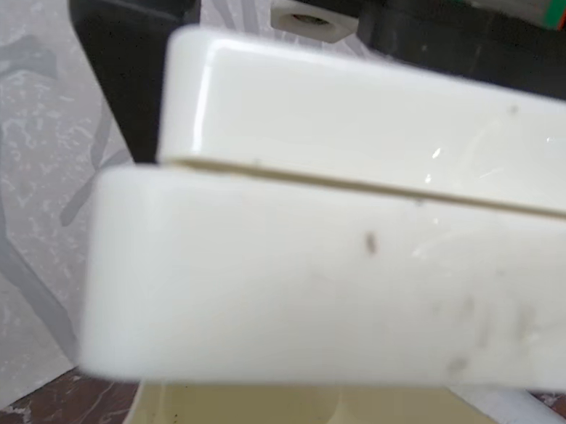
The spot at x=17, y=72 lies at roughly 49.7cm from the camera.
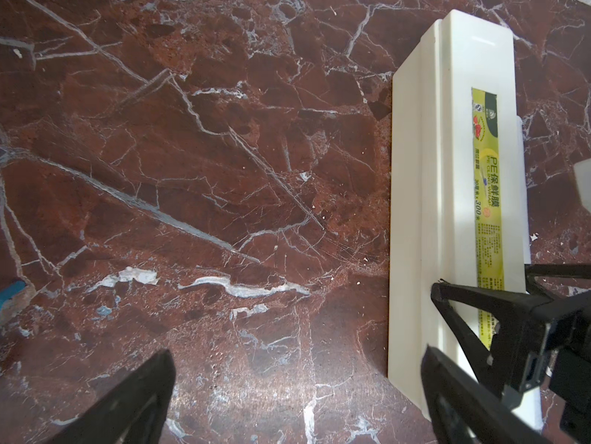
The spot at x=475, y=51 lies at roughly 22.8cm from the camera.
